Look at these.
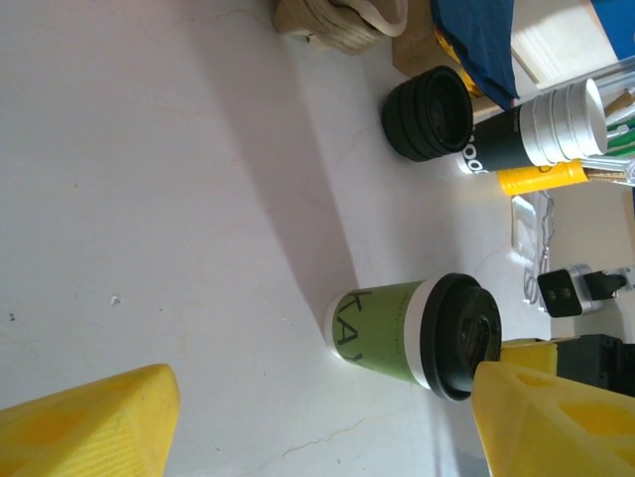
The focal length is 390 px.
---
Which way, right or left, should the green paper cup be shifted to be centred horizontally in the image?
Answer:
left
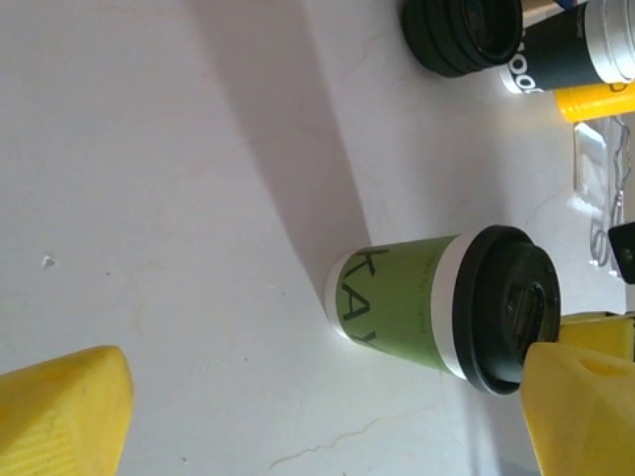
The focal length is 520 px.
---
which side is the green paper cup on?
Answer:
right
